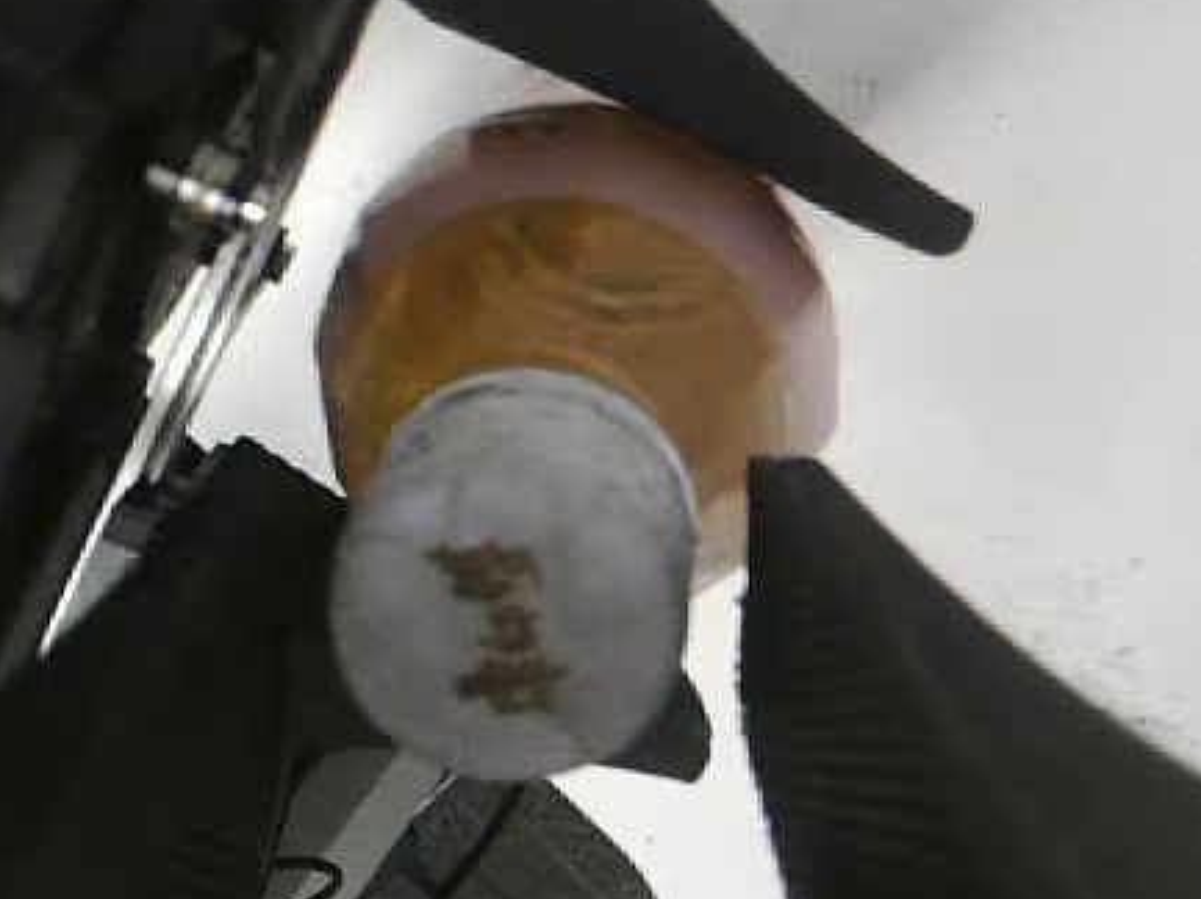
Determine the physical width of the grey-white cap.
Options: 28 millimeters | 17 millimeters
28 millimeters
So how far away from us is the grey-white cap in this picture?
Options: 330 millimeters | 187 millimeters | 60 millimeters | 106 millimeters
106 millimeters
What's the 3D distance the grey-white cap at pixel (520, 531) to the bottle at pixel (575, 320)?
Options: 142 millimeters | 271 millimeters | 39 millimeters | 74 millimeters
39 millimeters
